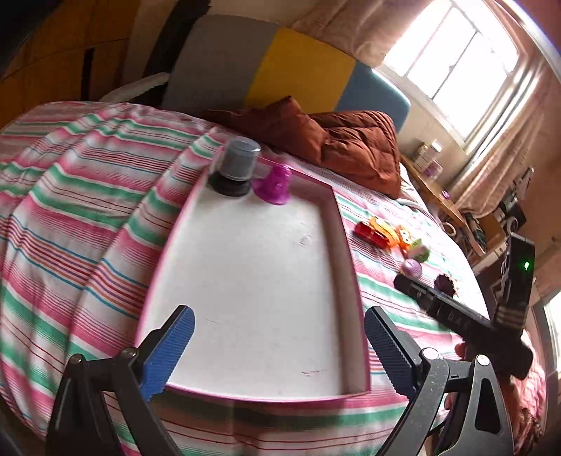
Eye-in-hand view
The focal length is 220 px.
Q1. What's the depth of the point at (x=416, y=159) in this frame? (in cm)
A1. ~112.4 centimetres

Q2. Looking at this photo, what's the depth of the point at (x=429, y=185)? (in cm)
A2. ~97.8 centimetres

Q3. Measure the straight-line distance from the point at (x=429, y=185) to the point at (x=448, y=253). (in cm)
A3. ~64.4 centimetres

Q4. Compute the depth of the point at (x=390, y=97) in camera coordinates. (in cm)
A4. ~75.9 centimetres

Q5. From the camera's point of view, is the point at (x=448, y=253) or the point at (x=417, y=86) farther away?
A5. the point at (x=417, y=86)

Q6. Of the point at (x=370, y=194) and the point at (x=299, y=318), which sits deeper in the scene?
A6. the point at (x=370, y=194)

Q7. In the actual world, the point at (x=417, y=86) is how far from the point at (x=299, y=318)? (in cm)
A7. ~157.6 centimetres

